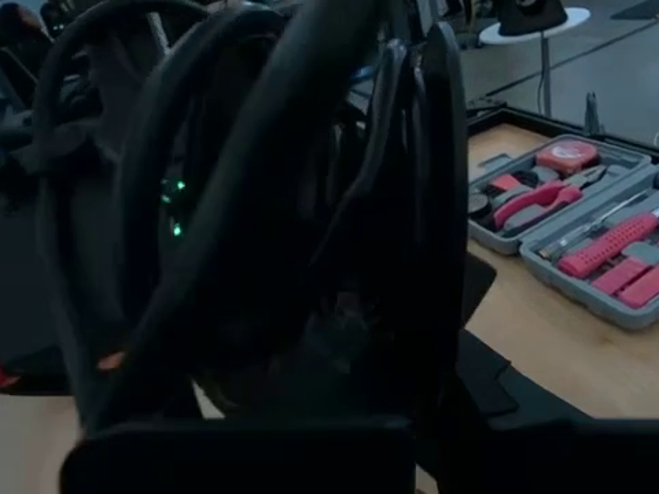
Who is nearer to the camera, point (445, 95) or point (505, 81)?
point (445, 95)
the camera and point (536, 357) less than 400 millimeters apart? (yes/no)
yes
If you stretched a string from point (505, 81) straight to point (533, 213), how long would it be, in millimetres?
3033 millimeters
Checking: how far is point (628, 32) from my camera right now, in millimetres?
3263 millimeters
